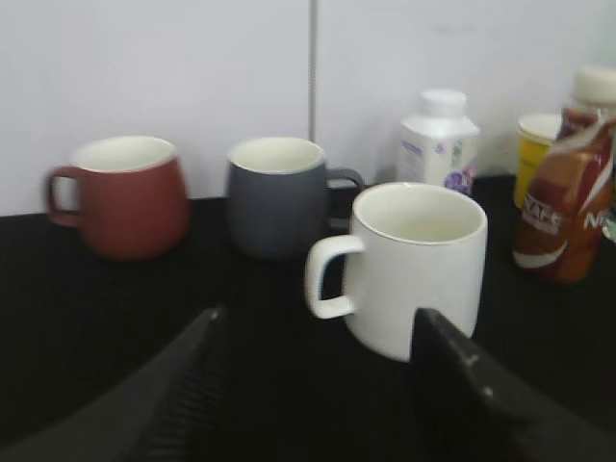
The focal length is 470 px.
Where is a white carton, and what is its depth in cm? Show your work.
Location: (438, 140)
Endpoints: (399, 132), (476, 145)
Apparent span = sqrt((476 - 399)**2 + (145 - 132)**2) = 78 px
Physical span ~ 6.9 cm
Distance from the camera = focal length * physical span / apparent span = 470 * 6.9 / 78 = 41.6 cm
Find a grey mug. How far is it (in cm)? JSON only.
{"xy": [280, 195], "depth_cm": 36.3}
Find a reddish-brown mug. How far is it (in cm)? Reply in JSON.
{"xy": [126, 195], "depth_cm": 36.6}
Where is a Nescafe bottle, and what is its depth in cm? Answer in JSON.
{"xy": [568, 197], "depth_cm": 34.3}
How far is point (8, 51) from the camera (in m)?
0.41
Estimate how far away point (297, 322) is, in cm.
32.5
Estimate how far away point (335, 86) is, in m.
0.48
